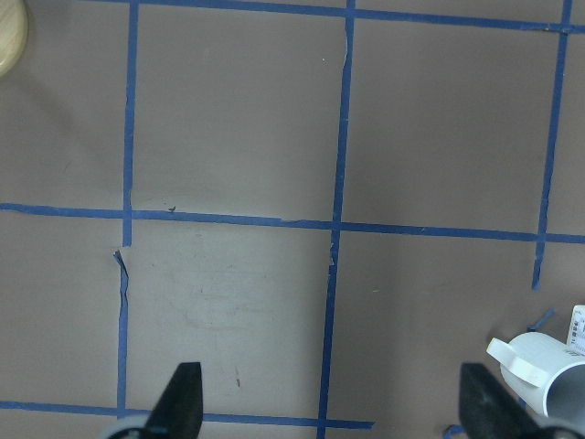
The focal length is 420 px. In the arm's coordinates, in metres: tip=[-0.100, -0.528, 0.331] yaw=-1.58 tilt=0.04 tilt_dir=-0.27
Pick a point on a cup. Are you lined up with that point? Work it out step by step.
Cup: at (541, 369)
Spot straight below the gripper: (303, 249)
Offset right in the image ≈ 0.236 m
Offset up in the image ≈ -0.113 m
Image right, in the arm's axes = (cos(yaw), sin(yaw)) = (cos(-1.58), sin(-1.58)) = (-0.009, -1.000)
Image up, in the arm's axes = (-sin(yaw), cos(yaw)) = (1.000, -0.009)
Move = offset right * image right + offset up * image up = 0.236 * (-0.009, -1.000) + (-0.113) * (1.000, -0.009) = (-0.115, -0.235) m
Target = tip + move = (-0.100, -0.528) + (-0.115, -0.235) = (-0.215, -0.763) m
Distance to move = sqrt((-0.115)^2 + (-0.235)^2) = 0.262 m
Lined up (within 0.02 m)? 0.262 >= 0.02, so no
